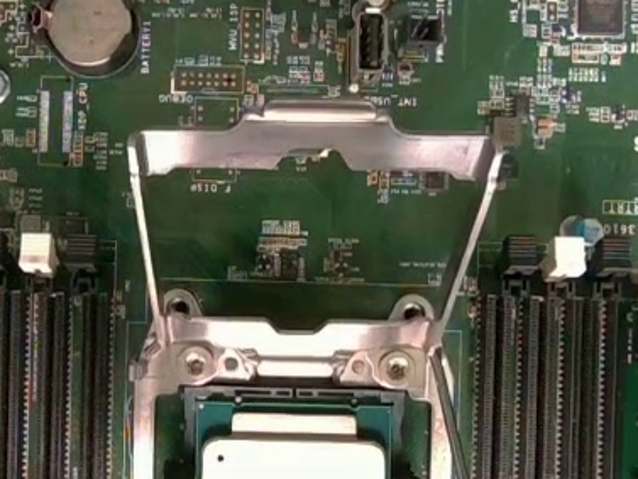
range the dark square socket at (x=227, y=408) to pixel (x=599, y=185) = 10.5 centimeters
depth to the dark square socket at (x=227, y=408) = 15.4 centimeters
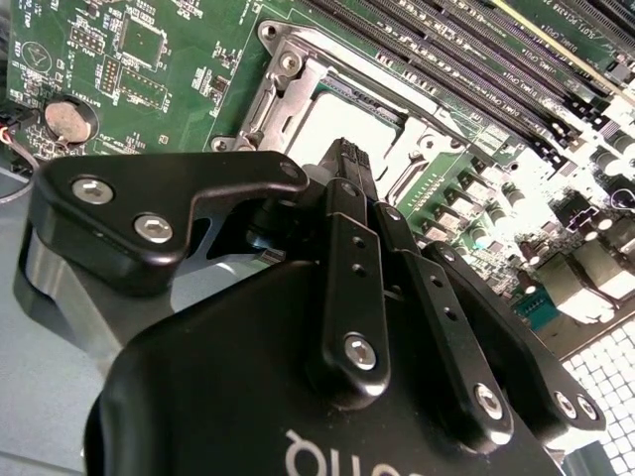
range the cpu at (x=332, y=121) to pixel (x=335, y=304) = 11.6 centimeters
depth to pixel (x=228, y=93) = 17.5 centimeters
